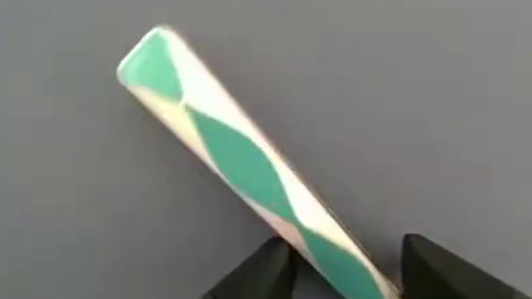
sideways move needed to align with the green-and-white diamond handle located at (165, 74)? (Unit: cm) Left 3.5 cm
